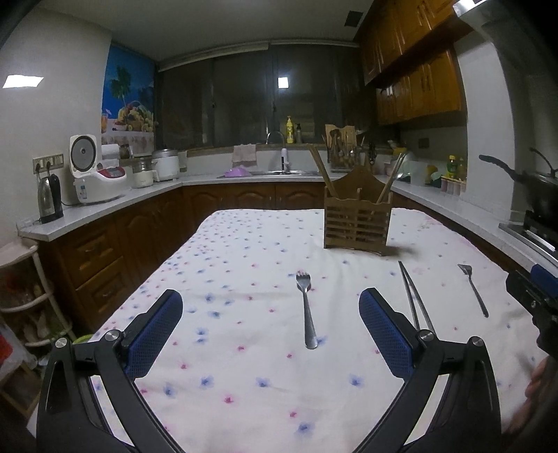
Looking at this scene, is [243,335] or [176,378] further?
[243,335]

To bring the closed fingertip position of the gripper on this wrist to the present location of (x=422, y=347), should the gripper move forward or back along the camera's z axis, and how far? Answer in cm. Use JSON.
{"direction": "back", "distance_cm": 7.6}

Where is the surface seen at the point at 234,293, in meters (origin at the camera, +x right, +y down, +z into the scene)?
(-0.053, 0.100, 0.320)

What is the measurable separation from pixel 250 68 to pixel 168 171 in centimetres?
137.6

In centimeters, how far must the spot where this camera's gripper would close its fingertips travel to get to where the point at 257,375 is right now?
12.6

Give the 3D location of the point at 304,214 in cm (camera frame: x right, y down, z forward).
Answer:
(11.8, -4.9, 70.4)

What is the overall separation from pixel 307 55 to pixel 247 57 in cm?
63.4

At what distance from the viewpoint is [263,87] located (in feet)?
6.08

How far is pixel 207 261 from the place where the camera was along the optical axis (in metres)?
0.42

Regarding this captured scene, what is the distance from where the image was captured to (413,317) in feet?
0.77

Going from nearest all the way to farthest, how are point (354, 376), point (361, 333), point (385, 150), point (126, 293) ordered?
point (354, 376), point (361, 333), point (126, 293), point (385, 150)

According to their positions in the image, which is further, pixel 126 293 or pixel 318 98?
pixel 318 98

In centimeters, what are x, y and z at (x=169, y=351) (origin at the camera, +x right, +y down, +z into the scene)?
(-11.7, 14.5, 20.4)

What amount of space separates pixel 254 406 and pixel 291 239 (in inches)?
15.85

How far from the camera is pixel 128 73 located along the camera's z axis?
53.24 inches

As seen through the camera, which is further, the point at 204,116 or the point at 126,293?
the point at 204,116

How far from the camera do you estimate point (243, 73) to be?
71.75 inches

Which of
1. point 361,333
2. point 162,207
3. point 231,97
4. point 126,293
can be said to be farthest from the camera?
point 231,97

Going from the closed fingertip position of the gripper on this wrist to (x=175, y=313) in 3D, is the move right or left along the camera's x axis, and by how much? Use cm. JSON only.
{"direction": "left", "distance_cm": 4.7}

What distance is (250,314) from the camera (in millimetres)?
276

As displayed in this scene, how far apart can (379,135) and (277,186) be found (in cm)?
128.9

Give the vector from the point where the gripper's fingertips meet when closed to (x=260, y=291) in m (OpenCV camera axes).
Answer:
(-0.013, 0.062, 0.196)

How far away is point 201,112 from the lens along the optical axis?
1.99m

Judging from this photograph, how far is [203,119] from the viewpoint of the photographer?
6.614ft

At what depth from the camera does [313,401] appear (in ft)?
0.49

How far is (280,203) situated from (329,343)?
1.30m

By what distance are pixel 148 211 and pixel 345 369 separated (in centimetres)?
128.0
